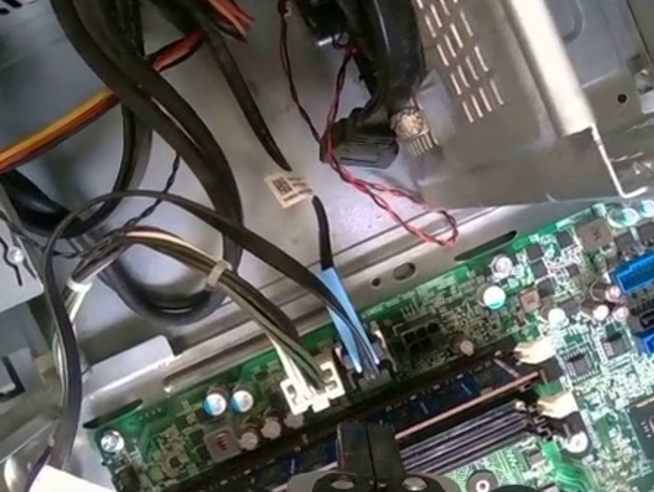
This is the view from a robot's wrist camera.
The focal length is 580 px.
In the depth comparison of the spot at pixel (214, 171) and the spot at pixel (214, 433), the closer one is the spot at pixel (214, 171).
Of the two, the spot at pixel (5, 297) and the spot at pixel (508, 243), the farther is the spot at pixel (508, 243).
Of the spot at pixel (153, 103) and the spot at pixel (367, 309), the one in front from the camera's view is the spot at pixel (153, 103).
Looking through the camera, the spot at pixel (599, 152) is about 8.0 centimeters away.
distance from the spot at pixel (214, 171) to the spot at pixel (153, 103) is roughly 2.8 centimeters
